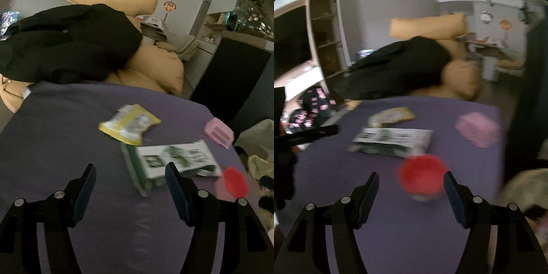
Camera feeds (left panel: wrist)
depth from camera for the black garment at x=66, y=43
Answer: ~0.324 m.
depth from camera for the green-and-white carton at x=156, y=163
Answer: ~0.190 m.
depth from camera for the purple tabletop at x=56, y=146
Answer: ~0.197 m.
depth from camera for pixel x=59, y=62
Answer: ~0.289 m.
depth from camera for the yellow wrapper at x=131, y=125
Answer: ~0.249 m.
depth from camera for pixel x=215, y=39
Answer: ~2.087 m.
